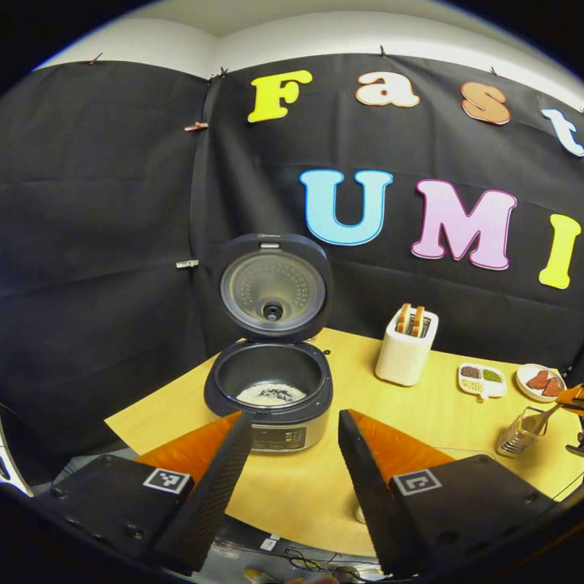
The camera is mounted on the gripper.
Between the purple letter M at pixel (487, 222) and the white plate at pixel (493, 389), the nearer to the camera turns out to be the white plate.
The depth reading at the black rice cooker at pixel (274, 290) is 20 inches.
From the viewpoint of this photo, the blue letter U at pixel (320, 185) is 34 inches away.
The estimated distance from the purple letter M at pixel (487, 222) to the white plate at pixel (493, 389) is 23 inches.
